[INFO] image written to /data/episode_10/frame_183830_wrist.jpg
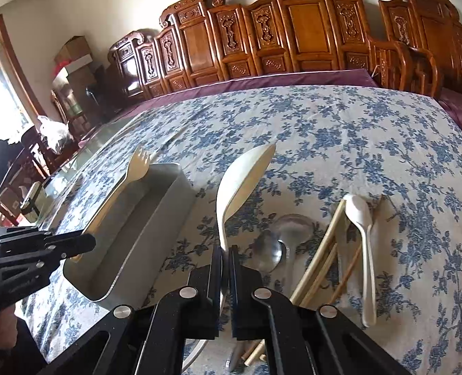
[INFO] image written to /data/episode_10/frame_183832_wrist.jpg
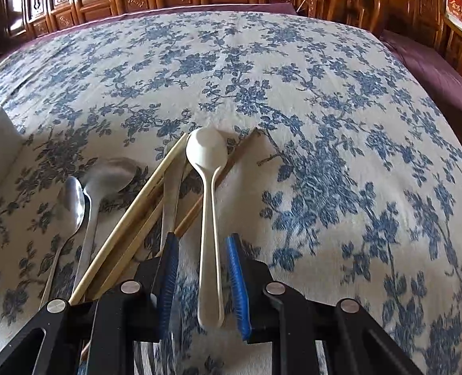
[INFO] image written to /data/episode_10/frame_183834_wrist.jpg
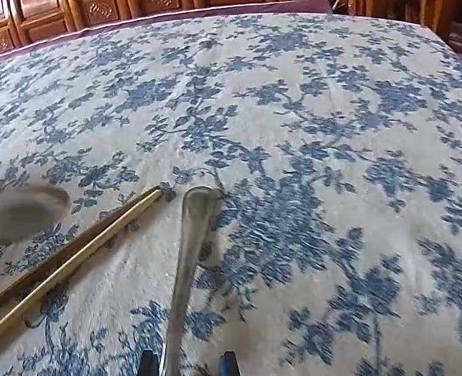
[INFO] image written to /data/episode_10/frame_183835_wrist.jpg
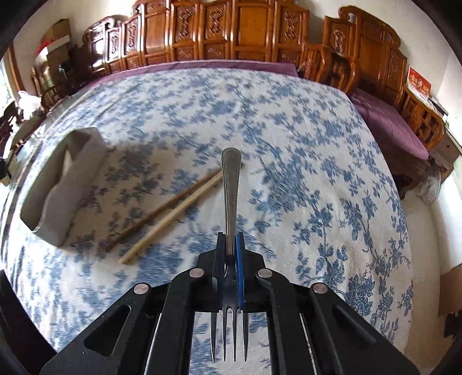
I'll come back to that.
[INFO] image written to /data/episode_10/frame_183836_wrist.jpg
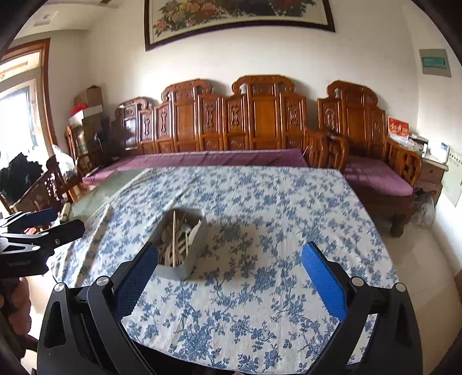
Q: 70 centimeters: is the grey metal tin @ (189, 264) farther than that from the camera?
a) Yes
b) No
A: b
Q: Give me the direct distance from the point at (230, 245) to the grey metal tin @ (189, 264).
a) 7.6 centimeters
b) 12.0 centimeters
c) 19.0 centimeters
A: b
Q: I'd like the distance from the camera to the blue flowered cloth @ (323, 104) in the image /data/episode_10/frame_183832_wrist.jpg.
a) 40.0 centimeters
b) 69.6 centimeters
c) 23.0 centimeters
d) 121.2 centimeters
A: c
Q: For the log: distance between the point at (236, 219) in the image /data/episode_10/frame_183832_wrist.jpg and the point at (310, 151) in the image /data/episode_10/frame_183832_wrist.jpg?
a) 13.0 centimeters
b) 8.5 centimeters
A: b
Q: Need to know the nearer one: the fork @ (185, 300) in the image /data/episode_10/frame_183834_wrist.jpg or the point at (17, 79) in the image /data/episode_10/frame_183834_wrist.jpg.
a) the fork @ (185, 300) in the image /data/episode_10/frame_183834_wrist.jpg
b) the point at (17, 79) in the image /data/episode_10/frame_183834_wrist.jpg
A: a
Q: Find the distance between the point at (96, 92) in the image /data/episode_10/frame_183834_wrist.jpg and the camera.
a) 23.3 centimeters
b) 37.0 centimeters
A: b
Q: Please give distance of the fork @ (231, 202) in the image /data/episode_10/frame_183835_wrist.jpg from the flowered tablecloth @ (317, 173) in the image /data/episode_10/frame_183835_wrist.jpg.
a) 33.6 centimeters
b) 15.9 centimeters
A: b
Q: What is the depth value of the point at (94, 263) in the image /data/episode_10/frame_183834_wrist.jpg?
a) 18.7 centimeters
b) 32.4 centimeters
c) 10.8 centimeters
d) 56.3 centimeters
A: a
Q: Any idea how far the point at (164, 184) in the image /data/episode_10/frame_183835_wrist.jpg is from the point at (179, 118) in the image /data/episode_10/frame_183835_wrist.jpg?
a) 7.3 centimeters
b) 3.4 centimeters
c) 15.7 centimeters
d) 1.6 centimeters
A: c
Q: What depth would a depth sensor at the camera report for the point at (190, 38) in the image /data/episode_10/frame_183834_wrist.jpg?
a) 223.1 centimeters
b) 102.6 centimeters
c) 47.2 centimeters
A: c
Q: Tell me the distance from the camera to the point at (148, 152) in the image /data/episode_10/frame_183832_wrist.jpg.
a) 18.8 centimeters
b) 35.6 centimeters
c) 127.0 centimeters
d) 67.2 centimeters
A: a
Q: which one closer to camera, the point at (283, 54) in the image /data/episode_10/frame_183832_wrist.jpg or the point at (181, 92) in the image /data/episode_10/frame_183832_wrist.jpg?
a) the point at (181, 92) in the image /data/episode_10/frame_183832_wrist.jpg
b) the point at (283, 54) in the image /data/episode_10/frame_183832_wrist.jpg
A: a
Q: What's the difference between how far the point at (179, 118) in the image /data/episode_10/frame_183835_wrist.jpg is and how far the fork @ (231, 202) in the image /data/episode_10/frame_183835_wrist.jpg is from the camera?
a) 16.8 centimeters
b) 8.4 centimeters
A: a
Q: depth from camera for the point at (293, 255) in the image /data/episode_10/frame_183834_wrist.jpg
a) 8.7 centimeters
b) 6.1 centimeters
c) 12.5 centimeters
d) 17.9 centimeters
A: d
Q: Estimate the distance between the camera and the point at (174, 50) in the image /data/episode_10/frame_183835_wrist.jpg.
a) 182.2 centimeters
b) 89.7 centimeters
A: b
